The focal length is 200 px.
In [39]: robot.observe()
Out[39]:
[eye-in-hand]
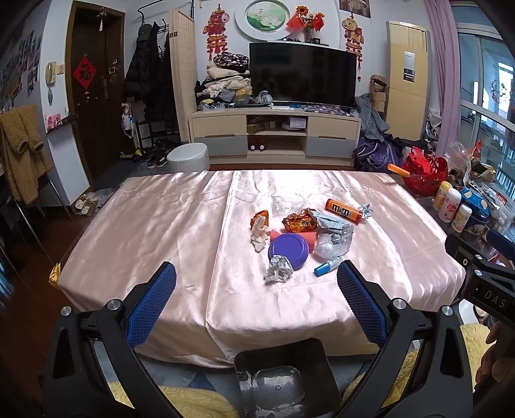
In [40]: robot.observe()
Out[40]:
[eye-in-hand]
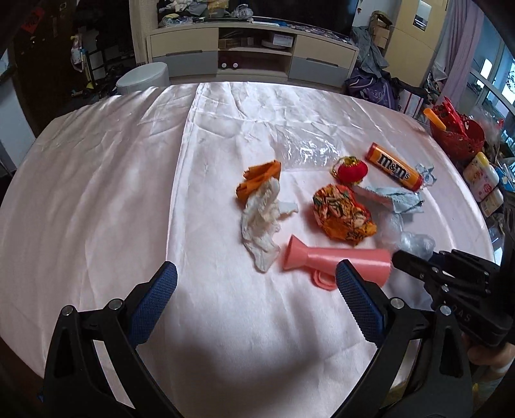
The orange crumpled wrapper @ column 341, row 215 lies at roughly 6 inches from the camera.
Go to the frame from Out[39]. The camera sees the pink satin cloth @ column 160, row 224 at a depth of 18 inches.
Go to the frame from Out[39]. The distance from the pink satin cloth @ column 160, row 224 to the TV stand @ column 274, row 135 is 59 inches.
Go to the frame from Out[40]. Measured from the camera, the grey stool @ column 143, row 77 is 30 inches away.
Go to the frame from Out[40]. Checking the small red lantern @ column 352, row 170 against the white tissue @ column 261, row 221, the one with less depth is the white tissue.
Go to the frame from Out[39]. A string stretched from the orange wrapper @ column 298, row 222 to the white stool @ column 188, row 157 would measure 44 inches.
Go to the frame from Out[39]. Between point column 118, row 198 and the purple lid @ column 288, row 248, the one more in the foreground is the purple lid @ column 288, row 248.
